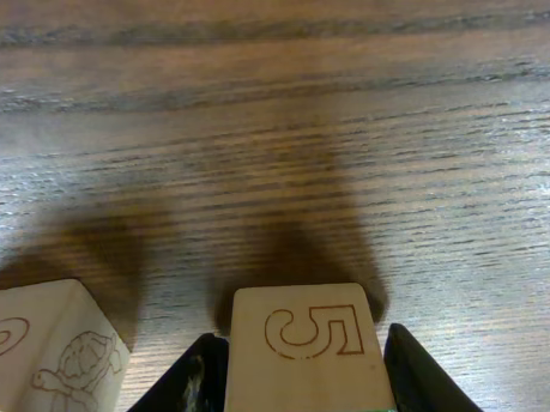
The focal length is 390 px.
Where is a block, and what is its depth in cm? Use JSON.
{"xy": [308, 381], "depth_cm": 7.2}
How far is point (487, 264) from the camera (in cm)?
8.9
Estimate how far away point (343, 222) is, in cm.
8.0
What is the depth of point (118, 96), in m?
0.063
